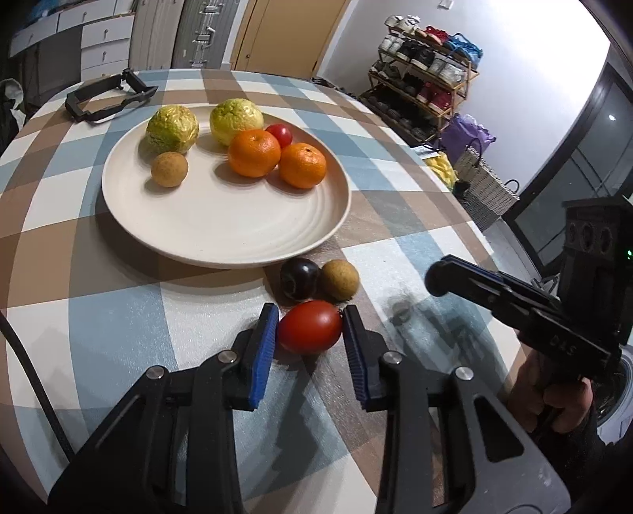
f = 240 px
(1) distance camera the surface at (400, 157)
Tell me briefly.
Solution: Around 365 mm.
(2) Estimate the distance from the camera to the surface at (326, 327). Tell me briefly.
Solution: Roughly 112 mm.
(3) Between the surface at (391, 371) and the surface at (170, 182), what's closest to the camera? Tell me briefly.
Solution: The surface at (391, 371) is in front.
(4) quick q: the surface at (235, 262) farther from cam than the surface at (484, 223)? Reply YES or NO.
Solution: NO
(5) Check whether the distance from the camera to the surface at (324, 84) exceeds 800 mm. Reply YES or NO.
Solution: YES
